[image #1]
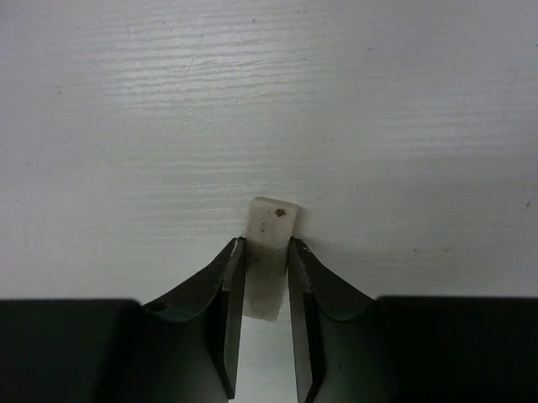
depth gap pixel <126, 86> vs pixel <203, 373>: 8.6 cm
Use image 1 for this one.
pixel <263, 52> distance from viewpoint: 13.8 cm
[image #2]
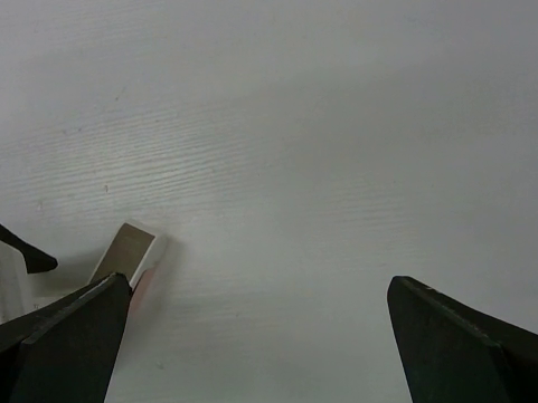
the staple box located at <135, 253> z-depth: 27.2 cm
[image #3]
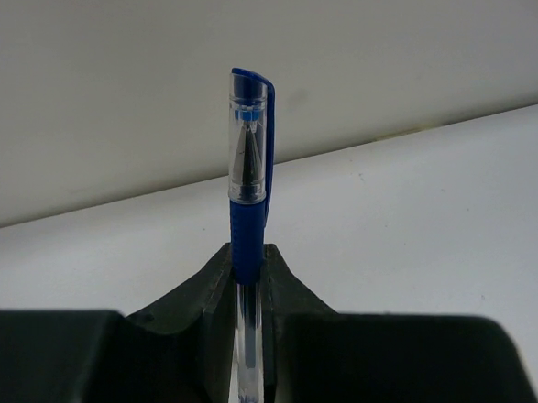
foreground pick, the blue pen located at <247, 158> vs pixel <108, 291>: the blue pen located at <247, 158>
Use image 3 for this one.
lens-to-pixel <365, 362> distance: 3.1 cm
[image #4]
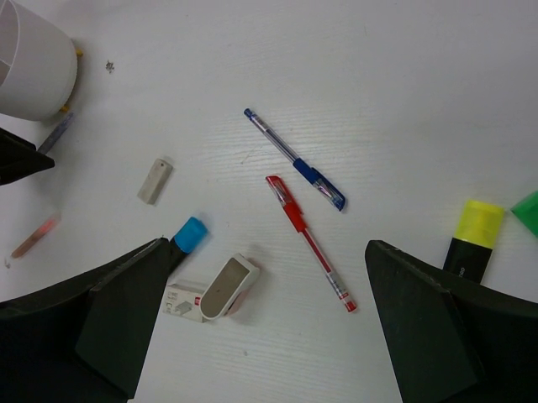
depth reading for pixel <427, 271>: 10.0 cm
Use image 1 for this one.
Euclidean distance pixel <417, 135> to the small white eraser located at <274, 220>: 6.9 cm
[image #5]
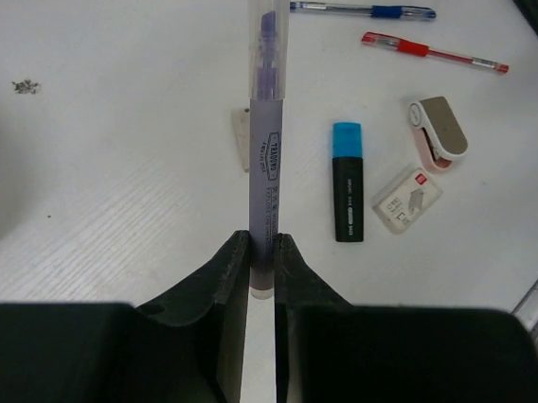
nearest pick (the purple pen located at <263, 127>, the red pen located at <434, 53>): the purple pen
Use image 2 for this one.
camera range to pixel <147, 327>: 29.6 cm
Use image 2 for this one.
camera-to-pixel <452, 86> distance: 29.9 cm
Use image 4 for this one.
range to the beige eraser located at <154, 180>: 39.2 cm
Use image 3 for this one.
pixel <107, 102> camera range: 26.6 cm
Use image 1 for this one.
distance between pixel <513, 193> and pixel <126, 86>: 17.2 cm
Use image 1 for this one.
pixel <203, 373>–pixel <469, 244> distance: 12.5 cm
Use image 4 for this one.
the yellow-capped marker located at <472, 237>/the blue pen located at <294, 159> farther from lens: the blue pen
